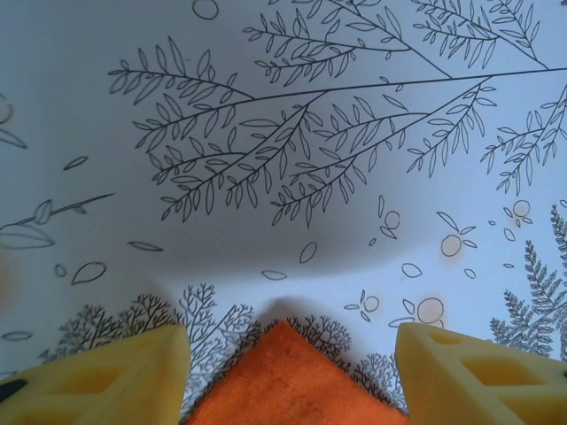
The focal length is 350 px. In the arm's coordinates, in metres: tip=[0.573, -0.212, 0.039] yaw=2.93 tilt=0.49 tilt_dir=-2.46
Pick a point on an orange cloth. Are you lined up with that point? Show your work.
Orange cloth: at (284, 382)
Going straight down, the gripper lands at: (281, 324)
Gap right in the image ≈ -0.001 m
Gap up in the image ≈ -0.016 m
Image right, in the arm's axes = (cos(yaw), sin(yaw)) = (cos(2.93), sin(2.93)) = (-0.978, 0.210)
Image up, in the arm's axes = (-sin(yaw), cos(yaw)) = (-0.210, -0.978)
Move = gap right · image right + gap up · image up = -0.001 · (-0.978, 0.210) + (-0.016) · (-0.210, -0.978) = (0.004, 0.015) m
Goal = tip + move = (0.573, -0.212) + (0.004, 0.015) = (0.577, -0.197) m
Length of the move = √(0.004² + 0.015²) = 0.016 m
Lined up (within 0.02 m)? 0.016 < 0.02, so yes
